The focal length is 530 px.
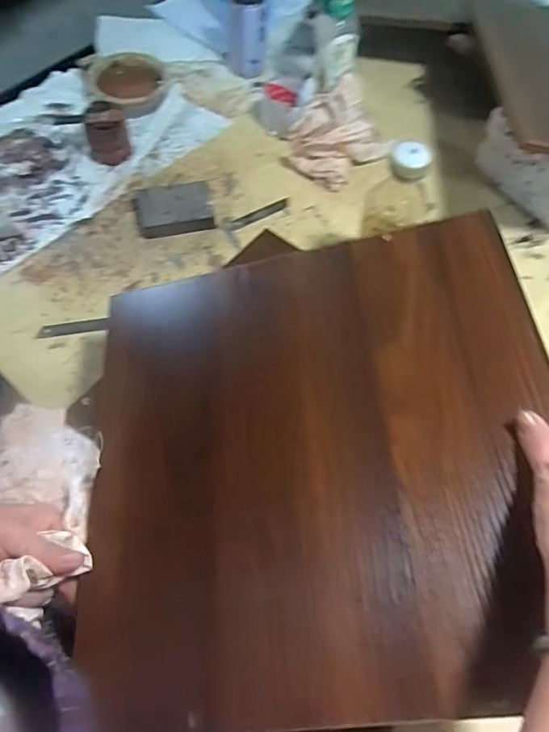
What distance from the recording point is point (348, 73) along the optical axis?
0.768 metres

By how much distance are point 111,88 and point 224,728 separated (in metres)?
0.899

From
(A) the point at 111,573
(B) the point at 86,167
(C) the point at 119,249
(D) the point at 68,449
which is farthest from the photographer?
(B) the point at 86,167

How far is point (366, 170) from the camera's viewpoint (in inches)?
30.77

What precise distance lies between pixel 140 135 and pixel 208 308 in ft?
1.609

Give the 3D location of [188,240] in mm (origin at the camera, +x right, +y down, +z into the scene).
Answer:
(-119, -174, 726)

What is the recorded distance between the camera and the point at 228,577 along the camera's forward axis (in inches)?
15.06

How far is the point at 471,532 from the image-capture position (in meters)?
0.351

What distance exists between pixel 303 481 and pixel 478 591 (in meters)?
0.141

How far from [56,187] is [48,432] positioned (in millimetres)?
492

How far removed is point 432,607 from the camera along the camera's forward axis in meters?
0.335

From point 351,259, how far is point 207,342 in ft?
0.516

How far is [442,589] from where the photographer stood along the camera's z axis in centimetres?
33.8

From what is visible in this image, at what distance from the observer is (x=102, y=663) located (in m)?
0.357

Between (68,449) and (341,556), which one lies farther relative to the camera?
(68,449)

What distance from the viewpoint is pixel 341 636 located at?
34.1 centimetres

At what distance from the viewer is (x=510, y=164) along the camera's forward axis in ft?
2.435

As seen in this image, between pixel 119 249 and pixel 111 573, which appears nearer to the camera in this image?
pixel 111 573

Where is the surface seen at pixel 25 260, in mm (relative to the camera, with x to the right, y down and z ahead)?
(-341, -144, 720)

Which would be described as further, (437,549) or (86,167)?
(86,167)

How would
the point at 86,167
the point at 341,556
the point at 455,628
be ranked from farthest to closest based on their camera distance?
1. the point at 86,167
2. the point at 341,556
3. the point at 455,628

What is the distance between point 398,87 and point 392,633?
33.33 inches

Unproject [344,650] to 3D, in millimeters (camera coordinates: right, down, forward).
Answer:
(45, 183, 337)
